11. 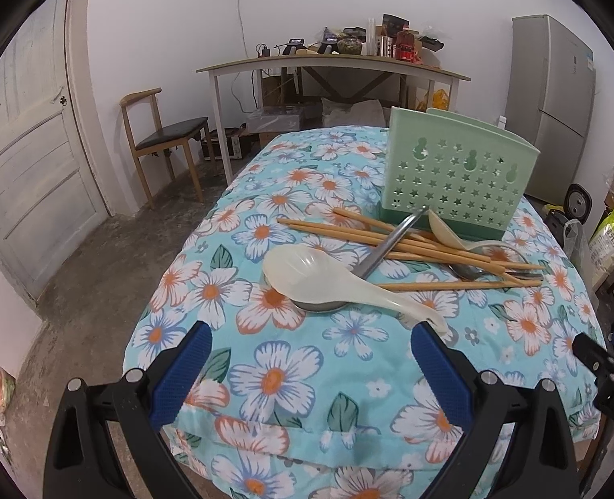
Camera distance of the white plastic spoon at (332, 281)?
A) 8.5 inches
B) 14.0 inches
A
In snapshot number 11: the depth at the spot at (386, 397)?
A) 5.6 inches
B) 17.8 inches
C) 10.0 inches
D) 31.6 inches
A
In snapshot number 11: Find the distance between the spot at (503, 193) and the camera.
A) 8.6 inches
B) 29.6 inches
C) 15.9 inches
A
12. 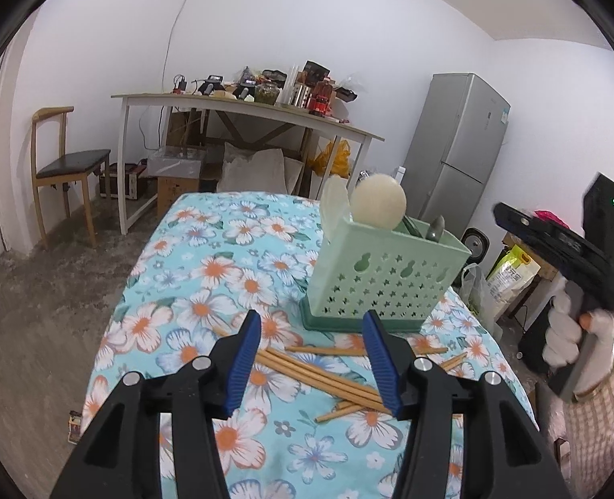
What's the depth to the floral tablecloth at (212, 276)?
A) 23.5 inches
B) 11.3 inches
B
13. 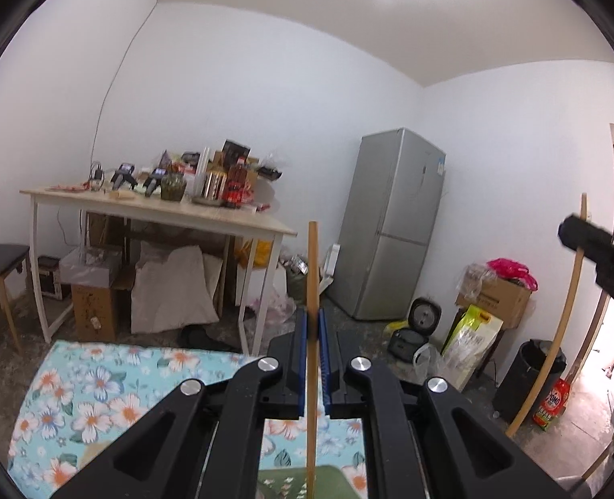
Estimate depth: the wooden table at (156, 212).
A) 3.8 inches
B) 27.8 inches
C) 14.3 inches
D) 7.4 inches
B
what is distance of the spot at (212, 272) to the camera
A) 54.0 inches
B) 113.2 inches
A
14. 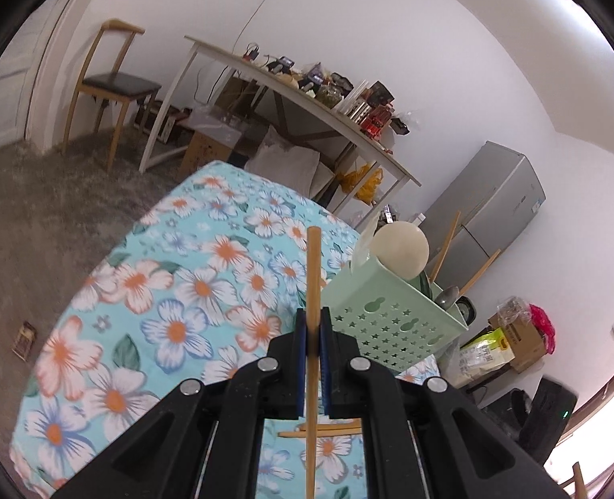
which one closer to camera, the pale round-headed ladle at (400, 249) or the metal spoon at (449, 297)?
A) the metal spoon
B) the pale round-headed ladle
B
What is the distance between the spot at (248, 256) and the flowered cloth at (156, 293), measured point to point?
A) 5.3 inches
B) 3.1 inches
A
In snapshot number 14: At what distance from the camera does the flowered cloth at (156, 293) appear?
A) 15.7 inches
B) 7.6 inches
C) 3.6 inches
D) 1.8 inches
B
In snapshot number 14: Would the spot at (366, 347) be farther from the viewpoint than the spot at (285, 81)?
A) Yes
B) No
B
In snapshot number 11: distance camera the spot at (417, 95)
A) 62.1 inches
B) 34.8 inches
A
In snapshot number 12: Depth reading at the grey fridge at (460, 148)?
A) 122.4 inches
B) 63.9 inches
B
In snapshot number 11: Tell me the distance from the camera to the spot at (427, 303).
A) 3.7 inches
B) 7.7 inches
B
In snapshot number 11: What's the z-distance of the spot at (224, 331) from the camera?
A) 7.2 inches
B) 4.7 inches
A
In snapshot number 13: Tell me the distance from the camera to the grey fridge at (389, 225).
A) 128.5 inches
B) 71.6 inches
B
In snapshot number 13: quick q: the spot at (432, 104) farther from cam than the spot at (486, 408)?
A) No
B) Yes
B
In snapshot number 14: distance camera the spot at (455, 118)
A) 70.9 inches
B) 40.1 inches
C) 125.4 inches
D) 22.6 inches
A
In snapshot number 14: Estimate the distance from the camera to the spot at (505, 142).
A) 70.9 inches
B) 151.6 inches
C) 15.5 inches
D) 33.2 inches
A
